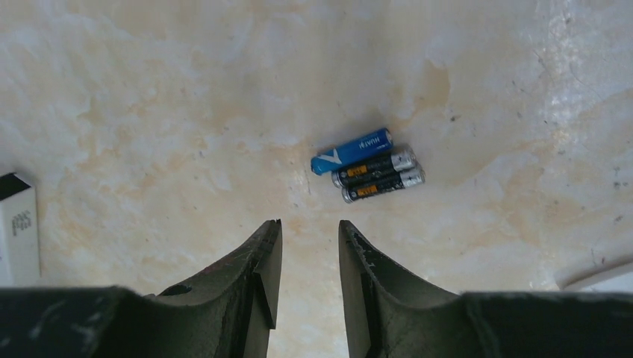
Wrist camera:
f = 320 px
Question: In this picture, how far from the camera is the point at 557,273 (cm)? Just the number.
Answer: 16.4

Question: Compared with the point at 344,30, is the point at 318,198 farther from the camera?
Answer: yes

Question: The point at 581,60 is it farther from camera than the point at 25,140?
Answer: no

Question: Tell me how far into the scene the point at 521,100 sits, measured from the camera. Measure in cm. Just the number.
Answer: 13.3

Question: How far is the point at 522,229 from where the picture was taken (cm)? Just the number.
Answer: 15.9

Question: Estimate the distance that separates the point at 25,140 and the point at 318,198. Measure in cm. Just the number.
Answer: 24.3

